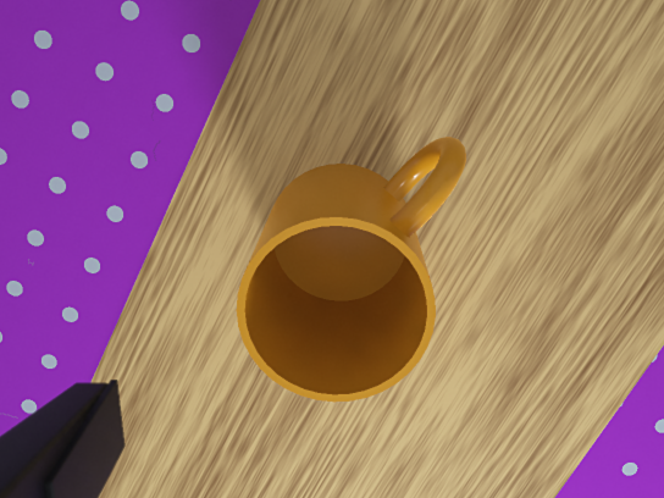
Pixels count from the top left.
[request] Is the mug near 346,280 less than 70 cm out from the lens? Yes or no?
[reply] Yes
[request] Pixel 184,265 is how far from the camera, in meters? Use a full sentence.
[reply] Looking through the camera, pixel 184,265 is about 0.351 m away.
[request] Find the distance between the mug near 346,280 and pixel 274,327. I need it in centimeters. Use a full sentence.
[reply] A straight line from the mug near 346,280 to pixel 274,327 would be 6.8 cm long.
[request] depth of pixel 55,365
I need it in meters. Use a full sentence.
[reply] From the viewpoint of this photo, pixel 55,365 is 0.370 m away.
